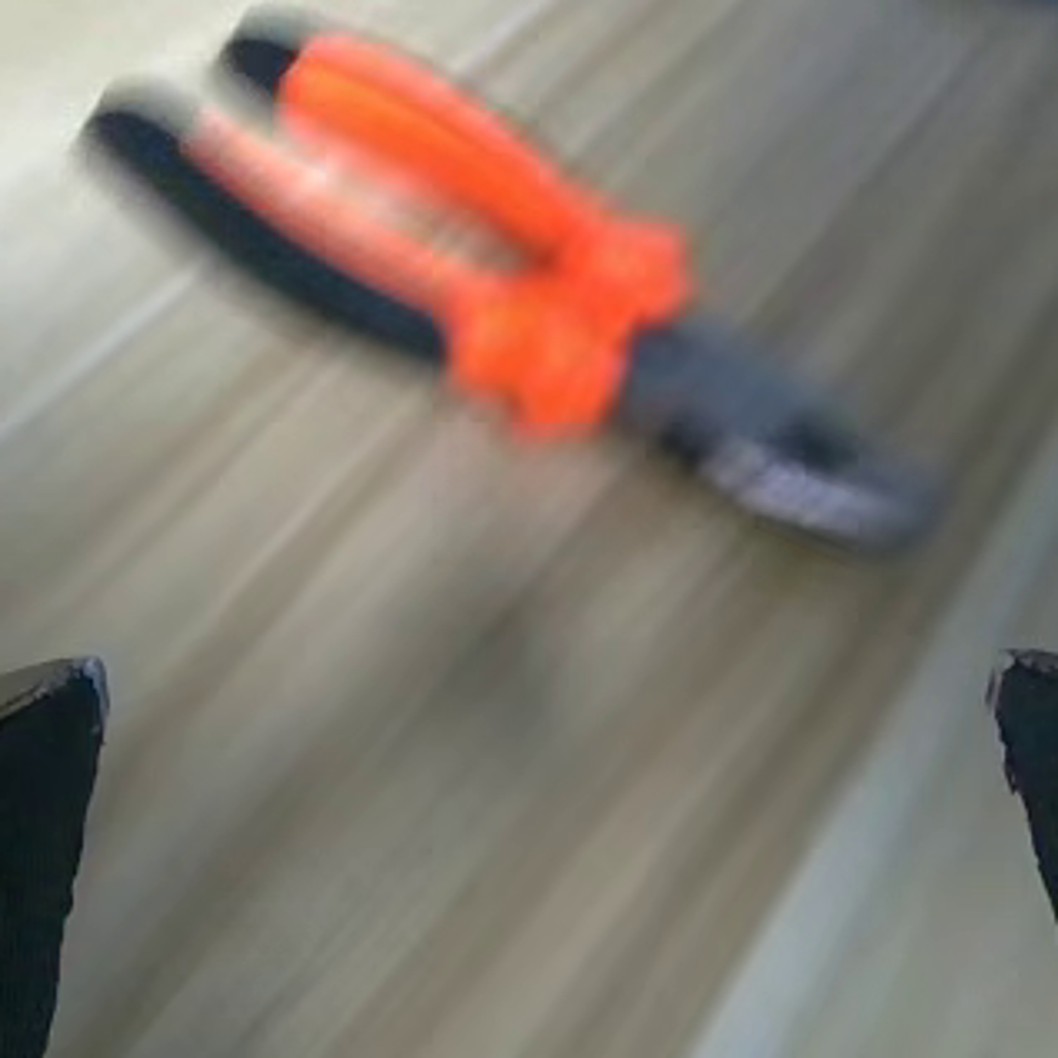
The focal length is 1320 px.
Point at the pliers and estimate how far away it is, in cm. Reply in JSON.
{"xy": [577, 331], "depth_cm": 20.7}
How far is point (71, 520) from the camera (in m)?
0.197
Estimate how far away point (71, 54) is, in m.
0.247
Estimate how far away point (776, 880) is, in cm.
18.7
